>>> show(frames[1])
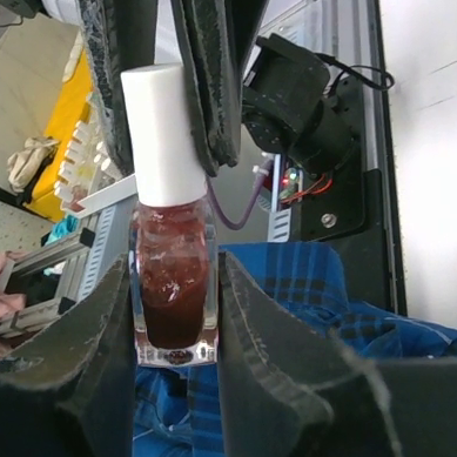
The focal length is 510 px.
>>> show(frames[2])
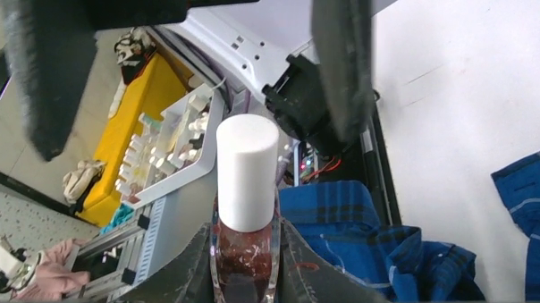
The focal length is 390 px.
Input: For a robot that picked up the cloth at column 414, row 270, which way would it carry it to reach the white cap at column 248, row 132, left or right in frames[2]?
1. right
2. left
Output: 2
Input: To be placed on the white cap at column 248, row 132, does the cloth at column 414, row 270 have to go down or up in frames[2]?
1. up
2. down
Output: 1
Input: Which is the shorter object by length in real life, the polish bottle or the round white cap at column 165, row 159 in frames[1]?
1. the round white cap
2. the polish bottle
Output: 1
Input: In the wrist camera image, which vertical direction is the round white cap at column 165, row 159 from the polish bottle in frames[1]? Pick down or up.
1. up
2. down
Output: 1
